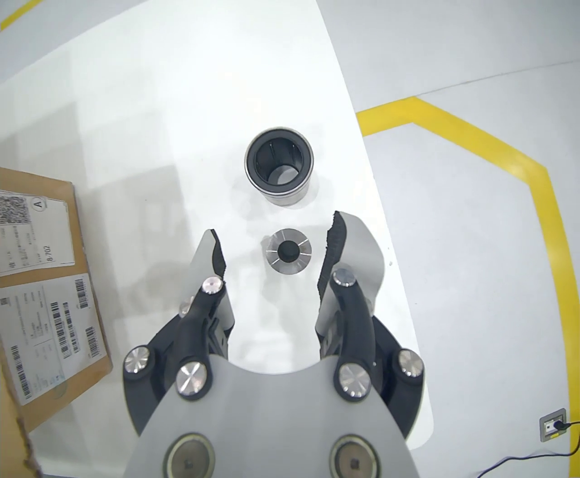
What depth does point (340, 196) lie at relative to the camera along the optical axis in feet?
0.707

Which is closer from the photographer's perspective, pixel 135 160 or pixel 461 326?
pixel 135 160

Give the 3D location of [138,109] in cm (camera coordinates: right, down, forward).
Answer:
(-16.6, -14.1, 24.0)

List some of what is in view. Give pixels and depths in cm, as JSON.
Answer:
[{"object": "small slotted metal collet", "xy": [287, 251], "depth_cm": 17.5}, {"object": "large hollow metal sleeve", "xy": [279, 165], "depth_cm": 21.3}]

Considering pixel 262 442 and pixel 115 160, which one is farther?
pixel 115 160

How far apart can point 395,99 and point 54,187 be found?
99.3 centimetres

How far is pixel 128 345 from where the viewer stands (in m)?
0.243

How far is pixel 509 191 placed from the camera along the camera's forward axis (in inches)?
28.28

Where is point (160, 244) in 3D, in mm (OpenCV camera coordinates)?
(-135, 15, 238)

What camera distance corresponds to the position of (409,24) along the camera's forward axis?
2.604 feet

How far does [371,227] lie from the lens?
0.697 ft

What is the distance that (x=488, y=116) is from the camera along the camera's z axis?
0.733 meters

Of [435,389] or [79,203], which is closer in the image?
[79,203]

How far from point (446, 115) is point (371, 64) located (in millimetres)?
350

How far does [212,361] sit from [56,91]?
403 millimetres

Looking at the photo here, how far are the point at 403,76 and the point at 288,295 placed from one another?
0.988 metres

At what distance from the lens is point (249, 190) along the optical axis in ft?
0.744

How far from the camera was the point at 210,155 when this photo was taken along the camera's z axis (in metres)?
0.231
